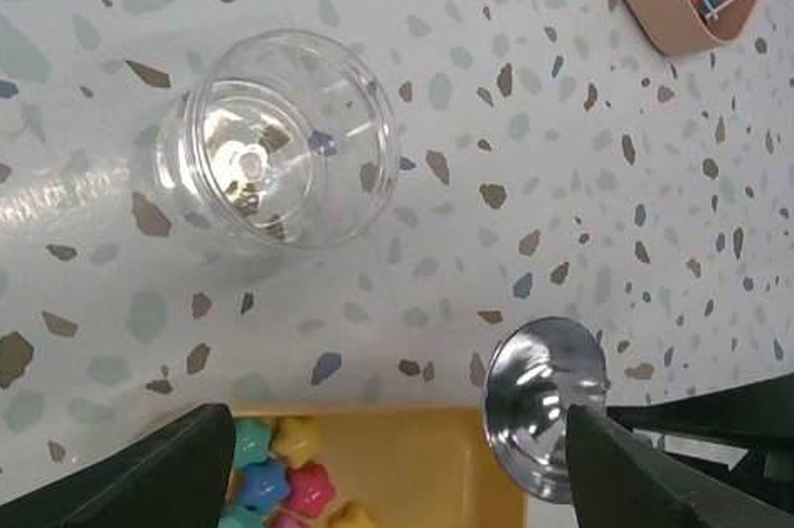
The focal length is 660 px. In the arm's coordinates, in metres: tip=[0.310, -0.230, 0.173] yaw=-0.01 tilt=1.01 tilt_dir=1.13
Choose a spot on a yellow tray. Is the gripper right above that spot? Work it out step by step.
Yellow tray: at (419, 469)
Where the gripper would land: (201, 375)
Error right in the image ≈ 0.112 m
Error up in the image ≈ -0.054 m
Image right, in the arm's axes = (cos(yaw), sin(yaw)) = (cos(-0.01), sin(-0.01)) = (1.000, -0.010)
Image up, in the arm's axes = (-sin(yaw), cos(yaw)) = (0.010, 1.000)
Move = error right × image right + error up × image up = 0.112 × (1.000, -0.010) + (-0.054) × (0.010, 1.000) = (0.111, -0.055) m
New position = tip + move = (0.310, -0.230) + (0.111, -0.055) = (0.421, -0.285) m
Length of the move = √(0.111² + (-0.055)²) = 0.124 m
Lined up (within 0.02 m)? 0.124 ≥ 0.02, so no
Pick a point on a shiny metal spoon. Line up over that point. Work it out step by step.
Shiny metal spoon: at (547, 369)
Where the gripper would land: (201, 375)
Error right in the image ≈ 0.111 m
Error up in the image ≈ 0.003 m
Image right, in the arm's axes = (cos(yaw), sin(yaw)) = (cos(-0.01), sin(-0.01)) = (1.000, -0.010)
Image up, in the arm's axes = (-sin(yaw), cos(yaw)) = (0.010, 1.000)
Move = error right × image right + error up × image up = 0.111 × (1.000, -0.010) + 0.003 × (0.010, 1.000) = (0.111, 0.002) m
New position = tip + move = (0.310, -0.230) + (0.111, 0.002) = (0.421, -0.228) m
Length of the move = √(0.111² + 0.002²) = 0.111 m
Already lined up (within 0.02 m)? 0.111 ≥ 0.02, so no
